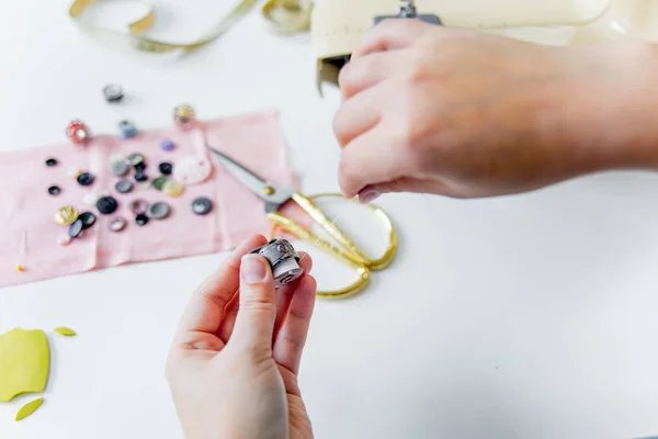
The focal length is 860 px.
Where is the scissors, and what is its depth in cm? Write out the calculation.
Position in the image: (320, 217)
Edge pixels: (206, 147), (384, 268)
Size in the image = √((384 − 206)² + (268 − 147)²) = 215 px
Physical size ≈ 15.6 cm
Distance = focal length × physical size / size in the image = 860 × 15.6 / 215 = 62.4 cm
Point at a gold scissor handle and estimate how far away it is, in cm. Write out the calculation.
Position in the image: (341, 234)
Edge pixels: (293, 193), (394, 256)
Size in the image = √((394 − 293)² + (256 − 193)²) = 119 px
Physical size ≈ 8.6 cm
Distance = focal length × physical size / size in the image = 860 × 8.6 / 119 = 62.2 cm
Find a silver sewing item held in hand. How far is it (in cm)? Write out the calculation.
Position in the image: (281, 261)
Edge pixels: (268, 243), (294, 279)
Size in the image = √((294 − 268)² + (279 − 243)²) = 44 px
Physical size ≈ 2.7 cm
Distance = focal length × physical size / size in the image = 860 × 2.7 / 44 = 52.8 cm
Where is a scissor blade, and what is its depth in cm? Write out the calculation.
Position in the image: (254, 181)
Edge pixels: (206, 147), (284, 202)
Size in the image = √((284 − 206)² + (202 − 147)²) = 95 px
Physical size ≈ 7.2 cm
Distance = focal length × physical size / size in the image = 860 × 7.2 / 95 = 65.2 cm
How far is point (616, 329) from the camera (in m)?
0.587
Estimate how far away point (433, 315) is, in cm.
59.6
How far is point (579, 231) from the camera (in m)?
0.633
